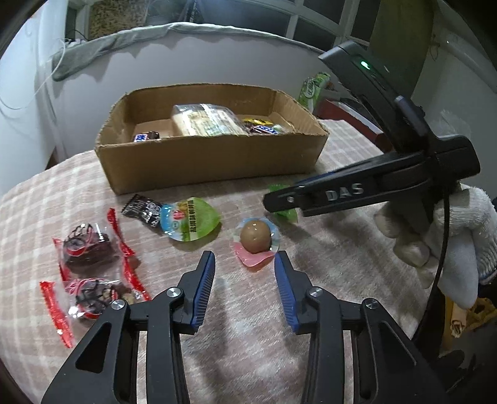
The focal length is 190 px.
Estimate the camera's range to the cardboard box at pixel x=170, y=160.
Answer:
Somewhere near 161 millimeters.
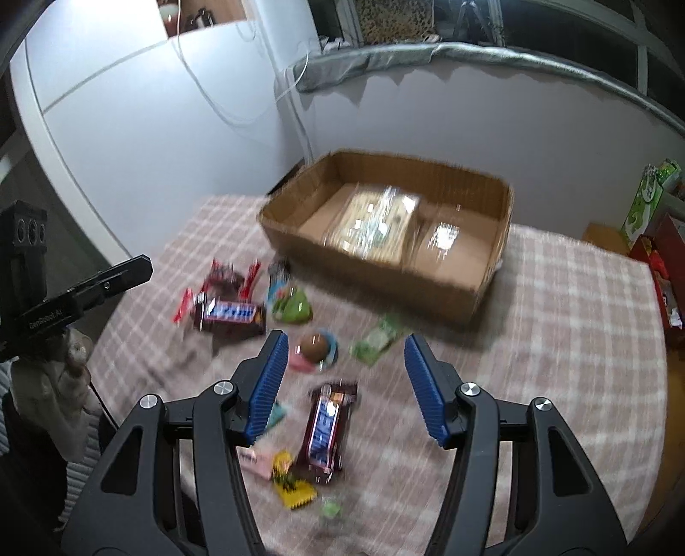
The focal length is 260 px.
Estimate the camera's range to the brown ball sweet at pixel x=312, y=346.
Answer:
Somewhere near 225 millimeters.
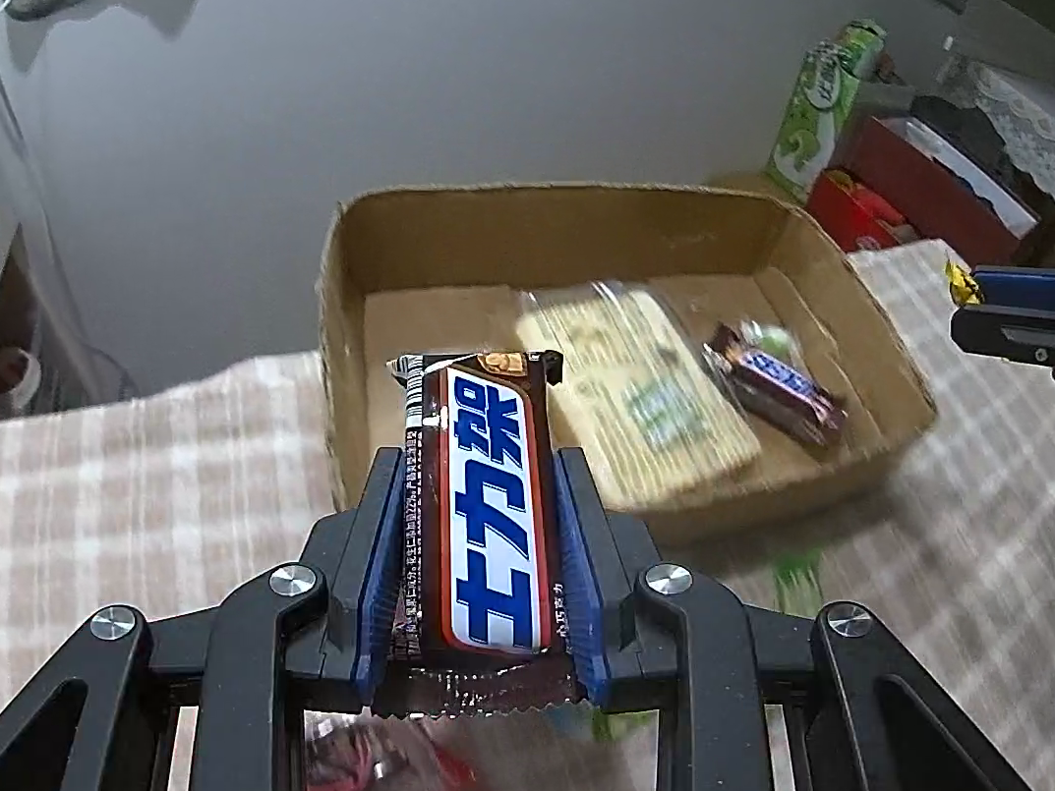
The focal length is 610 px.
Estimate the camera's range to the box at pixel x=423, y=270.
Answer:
Somewhere near 311 millimeters.
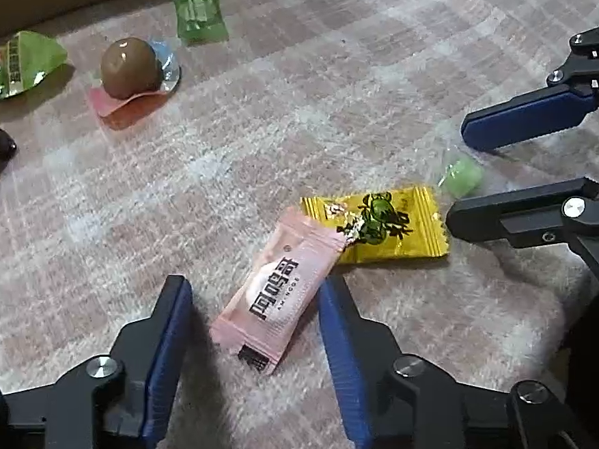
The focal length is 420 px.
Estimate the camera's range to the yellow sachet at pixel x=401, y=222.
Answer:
Somewhere near 133 millimeters.
